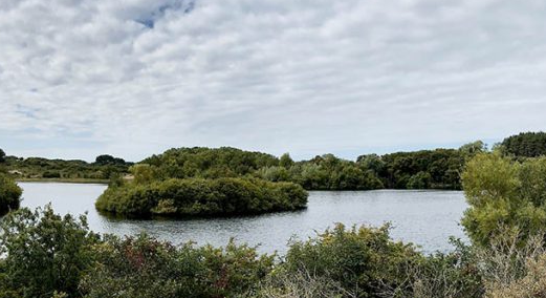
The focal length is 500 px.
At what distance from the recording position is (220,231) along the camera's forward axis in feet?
105

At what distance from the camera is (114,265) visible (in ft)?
24.9

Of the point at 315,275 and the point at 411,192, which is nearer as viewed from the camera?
the point at 315,275

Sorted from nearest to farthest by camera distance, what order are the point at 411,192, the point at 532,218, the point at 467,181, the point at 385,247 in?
1. the point at 385,247
2. the point at 532,218
3. the point at 467,181
4. the point at 411,192

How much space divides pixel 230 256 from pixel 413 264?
9.44ft

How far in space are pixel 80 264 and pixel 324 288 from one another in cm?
519

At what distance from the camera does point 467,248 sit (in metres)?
8.06

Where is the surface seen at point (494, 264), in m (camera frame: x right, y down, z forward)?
(2.90, 1.60, 7.28)

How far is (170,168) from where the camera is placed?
64545 mm

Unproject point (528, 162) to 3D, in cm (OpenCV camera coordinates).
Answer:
(1302, 90, 2933)

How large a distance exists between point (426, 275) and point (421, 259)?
0.29 m

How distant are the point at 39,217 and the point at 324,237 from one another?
572 centimetres

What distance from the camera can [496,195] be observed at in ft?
96.5

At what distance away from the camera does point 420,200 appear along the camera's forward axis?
60.0 metres

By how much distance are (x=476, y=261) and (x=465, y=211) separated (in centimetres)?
2519

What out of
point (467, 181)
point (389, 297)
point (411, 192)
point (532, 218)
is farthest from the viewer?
point (411, 192)

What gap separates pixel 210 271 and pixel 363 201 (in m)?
53.9

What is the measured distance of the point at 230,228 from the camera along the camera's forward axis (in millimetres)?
34394

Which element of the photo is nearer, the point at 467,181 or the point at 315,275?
the point at 315,275

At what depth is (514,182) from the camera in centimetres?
2871

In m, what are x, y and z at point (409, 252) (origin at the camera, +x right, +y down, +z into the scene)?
(2.06, 1.65, 8.19)

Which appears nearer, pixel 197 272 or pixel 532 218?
pixel 197 272

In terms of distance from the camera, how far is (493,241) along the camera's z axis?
7.74 meters
